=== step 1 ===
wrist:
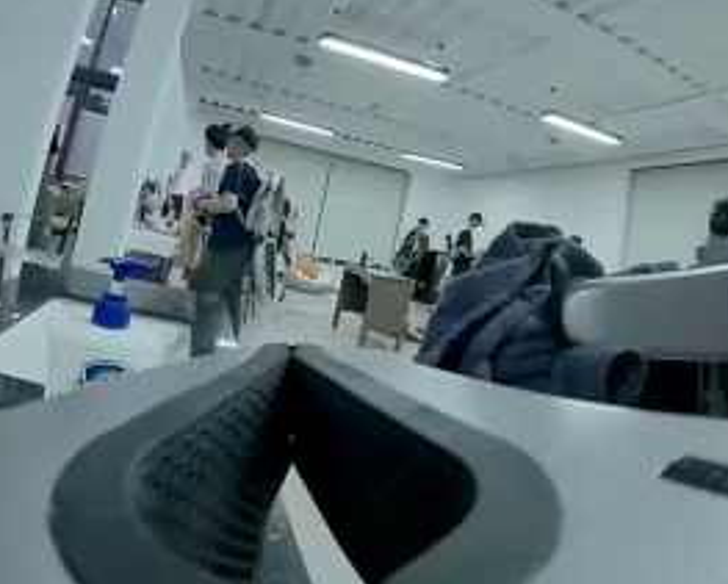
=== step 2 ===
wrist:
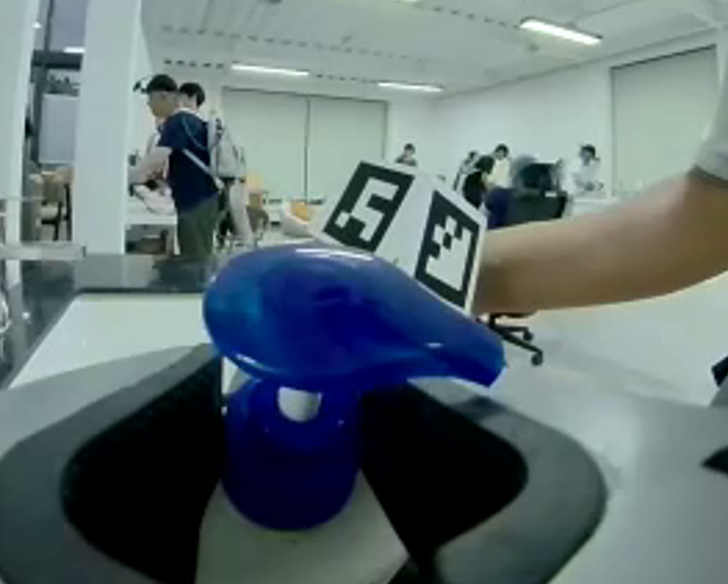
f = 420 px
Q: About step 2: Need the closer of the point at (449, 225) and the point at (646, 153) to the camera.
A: the point at (449, 225)
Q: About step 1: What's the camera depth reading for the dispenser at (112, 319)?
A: approximately 0.3 m
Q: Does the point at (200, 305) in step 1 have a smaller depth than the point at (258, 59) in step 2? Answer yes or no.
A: yes
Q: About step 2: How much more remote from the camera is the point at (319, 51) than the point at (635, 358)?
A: approximately 1.5 m
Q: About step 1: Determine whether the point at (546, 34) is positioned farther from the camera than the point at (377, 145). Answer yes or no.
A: no
